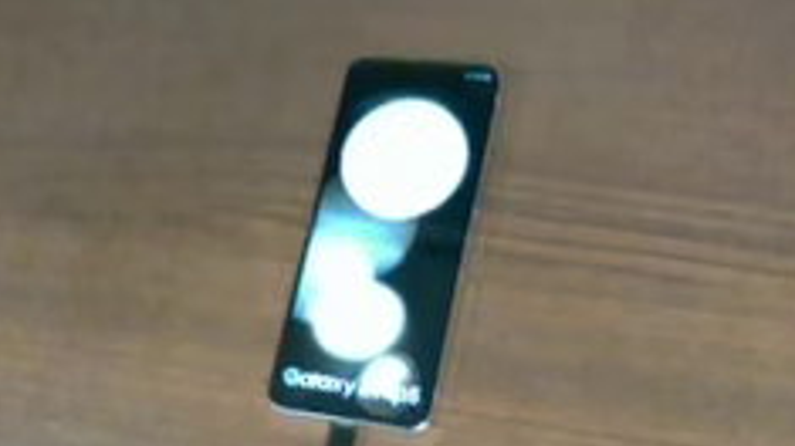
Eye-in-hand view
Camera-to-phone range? 46.7 cm.
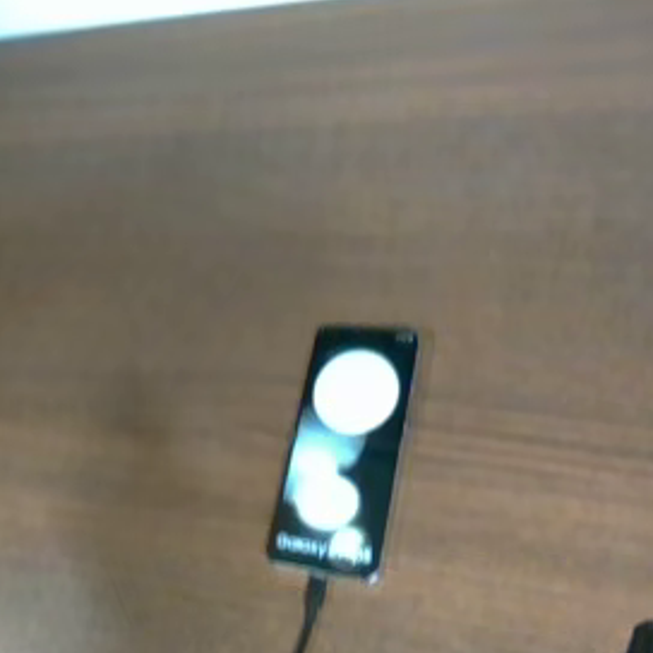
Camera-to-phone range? 50.9 cm.
